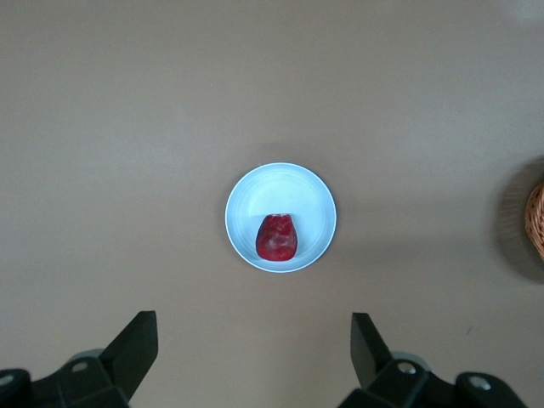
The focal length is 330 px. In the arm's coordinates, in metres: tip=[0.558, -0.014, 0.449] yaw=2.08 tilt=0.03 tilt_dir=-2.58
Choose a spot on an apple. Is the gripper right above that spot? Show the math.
Apple: pixel (276, 237)
Where the gripper would land: (269, 230)
Offset right in the image ≈ 0.012 m
Offset up in the image ≈ -0.010 m
Image right, in the arm's axes = (cos(yaw), sin(yaw)) = (cos(2.08), sin(2.08)) = (-0.487, 0.873)
Image up, in the arm's axes = (-sin(yaw), cos(yaw)) = (-0.873, -0.487)
Move = offset right × image right + offset up × image up = 0.012 × (-0.487, 0.873) + (-0.010) × (-0.873, -0.487) = (0.003, 0.015) m
Target = tip + move = (0.558, -0.014) + (0.003, 0.015) = (0.561, 0.001) m
Length of the move = √(0.003² + 0.015²) = 0.015 m
Lined up (within 0.02 m)? 0.015 < 0.02, so yes
